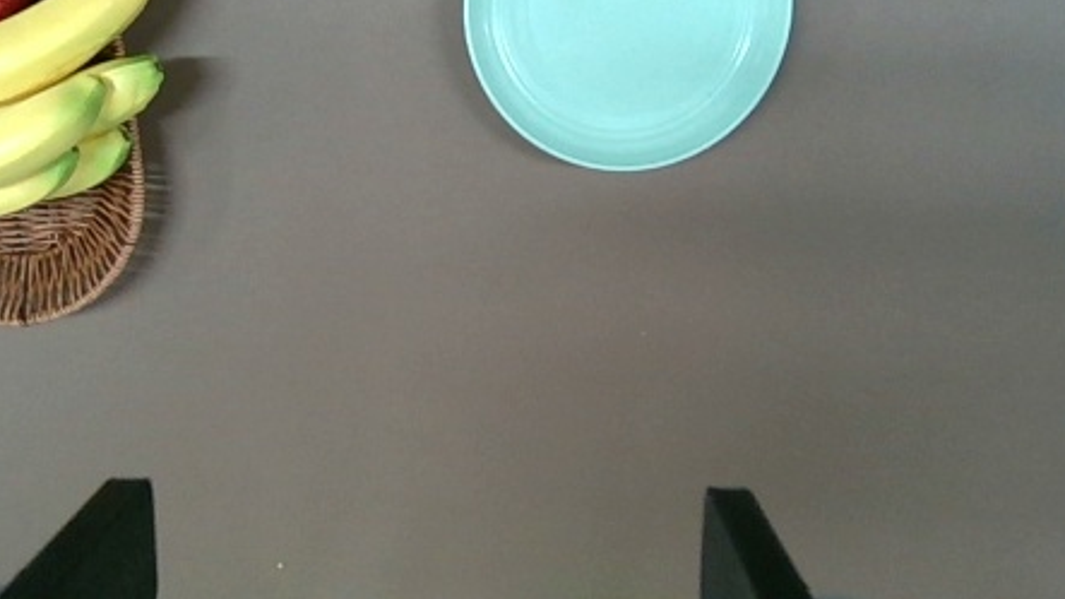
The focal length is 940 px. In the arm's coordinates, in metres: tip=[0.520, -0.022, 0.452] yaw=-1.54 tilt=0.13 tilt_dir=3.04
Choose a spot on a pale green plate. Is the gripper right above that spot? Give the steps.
Pale green plate: at (498, 13)
Spot straight below the gripper: (483, 135)
Offset right in the image ≈ 0.011 m
Offset up in the image ≈ 0.079 m
Image right, in the arm's axes = (cos(yaw), sin(yaw)) = (cos(-1.54), sin(-1.54)) = (0.031, -1.000)
Image up, in the arm's axes = (-sin(yaw), cos(yaw)) = (1.000, 0.031)
Move = offset right · image right + offset up · image up = 0.011 · (0.031, -1.000) + 0.079 · (1.000, 0.031) = (0.079, -0.009) m
Goal = tip + move = (0.520, -0.022) + (0.079, -0.009) = (0.599, -0.031) m
Length of the move = √(0.079² + (-0.009)²) = 0.080 m
Lined up (within 0.02 m)? 0.080 ≥ 0.02, so no
